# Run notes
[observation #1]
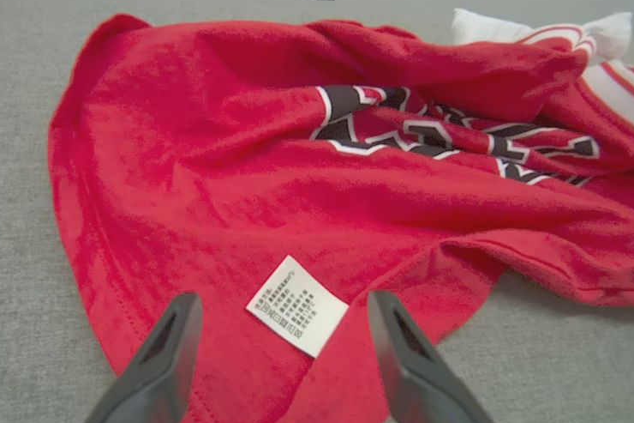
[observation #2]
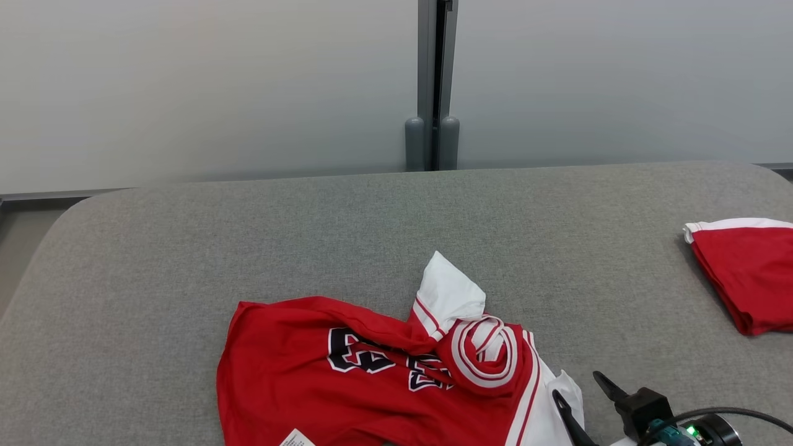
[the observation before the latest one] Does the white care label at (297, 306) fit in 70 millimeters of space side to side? yes
